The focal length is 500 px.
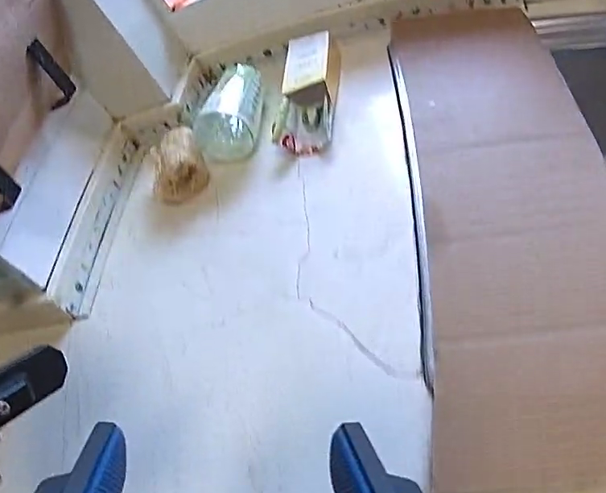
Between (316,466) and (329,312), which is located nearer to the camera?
(316,466)

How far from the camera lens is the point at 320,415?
32.1cm

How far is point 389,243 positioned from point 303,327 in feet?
0.312

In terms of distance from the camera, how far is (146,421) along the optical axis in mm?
365

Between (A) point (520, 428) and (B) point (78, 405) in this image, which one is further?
(B) point (78, 405)

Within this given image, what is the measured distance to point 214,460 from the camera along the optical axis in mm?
326

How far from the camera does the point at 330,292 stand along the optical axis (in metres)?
0.380

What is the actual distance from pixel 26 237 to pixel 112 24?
258 millimetres

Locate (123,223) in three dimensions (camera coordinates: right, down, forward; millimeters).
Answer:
(-201, -29, 531)

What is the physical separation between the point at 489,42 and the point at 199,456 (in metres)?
0.498

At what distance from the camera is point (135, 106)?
1.933 feet

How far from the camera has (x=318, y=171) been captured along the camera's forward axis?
0.467 meters

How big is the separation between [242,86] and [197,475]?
0.375m

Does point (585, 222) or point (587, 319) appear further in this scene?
point (585, 222)

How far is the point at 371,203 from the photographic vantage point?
419 mm

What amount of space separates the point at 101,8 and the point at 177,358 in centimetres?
39.1

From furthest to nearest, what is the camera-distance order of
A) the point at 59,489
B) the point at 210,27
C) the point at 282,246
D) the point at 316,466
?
1. the point at 210,27
2. the point at 282,246
3. the point at 316,466
4. the point at 59,489

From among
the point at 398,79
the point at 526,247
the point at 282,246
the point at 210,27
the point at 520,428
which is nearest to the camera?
the point at 520,428

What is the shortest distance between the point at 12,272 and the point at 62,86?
198mm

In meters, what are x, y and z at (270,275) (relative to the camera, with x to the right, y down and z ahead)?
(-0.027, 0.024, 0.410)

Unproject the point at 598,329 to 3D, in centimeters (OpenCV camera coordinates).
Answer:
(19.5, 4.7, 27.7)

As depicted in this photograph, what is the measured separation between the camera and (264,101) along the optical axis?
570 millimetres

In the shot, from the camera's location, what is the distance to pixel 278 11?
584 millimetres
